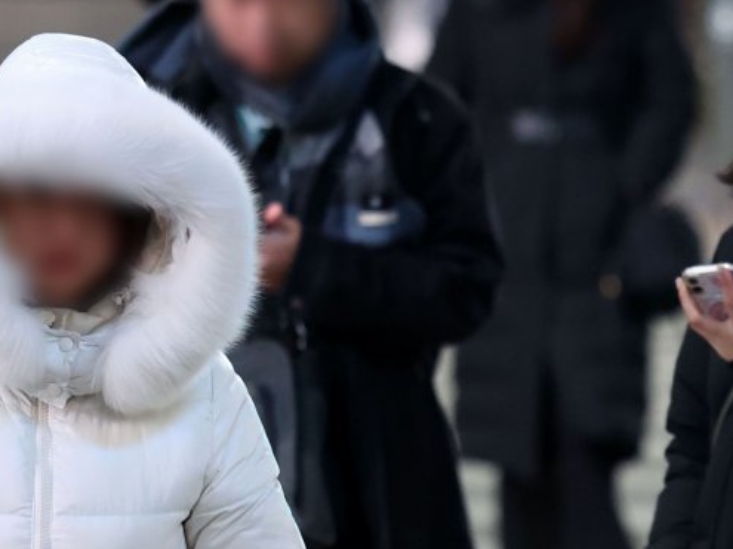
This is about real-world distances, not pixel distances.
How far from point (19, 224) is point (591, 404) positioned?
360 inches

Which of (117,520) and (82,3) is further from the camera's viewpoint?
(82,3)

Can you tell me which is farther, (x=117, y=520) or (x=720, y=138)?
(x=720, y=138)

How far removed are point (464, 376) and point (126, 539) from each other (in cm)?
967

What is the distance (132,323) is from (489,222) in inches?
129

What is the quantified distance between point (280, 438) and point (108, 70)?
268 cm

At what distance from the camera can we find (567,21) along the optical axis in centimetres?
1607

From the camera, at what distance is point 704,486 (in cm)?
824

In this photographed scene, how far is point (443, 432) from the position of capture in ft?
33.3

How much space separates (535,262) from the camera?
16.4m

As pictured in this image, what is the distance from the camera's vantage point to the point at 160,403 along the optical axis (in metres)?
6.98

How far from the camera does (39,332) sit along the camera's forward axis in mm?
6882

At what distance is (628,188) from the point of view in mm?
16190

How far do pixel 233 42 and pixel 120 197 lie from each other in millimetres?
2821

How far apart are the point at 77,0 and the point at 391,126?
52691mm

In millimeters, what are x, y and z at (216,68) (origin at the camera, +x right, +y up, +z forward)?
(-239, 329, 9894)

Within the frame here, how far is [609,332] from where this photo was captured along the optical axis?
53.4ft

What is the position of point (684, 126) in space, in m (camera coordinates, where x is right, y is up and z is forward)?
(0.83, 0.39, 16.16)

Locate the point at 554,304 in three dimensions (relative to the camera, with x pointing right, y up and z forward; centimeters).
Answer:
(50, -8, 1635)

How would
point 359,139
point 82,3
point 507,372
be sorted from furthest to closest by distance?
point 82,3, point 507,372, point 359,139

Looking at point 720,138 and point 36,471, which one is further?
point 720,138

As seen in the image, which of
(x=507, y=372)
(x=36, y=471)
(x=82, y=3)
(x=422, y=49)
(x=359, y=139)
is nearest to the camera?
(x=36, y=471)

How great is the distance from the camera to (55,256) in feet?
23.2
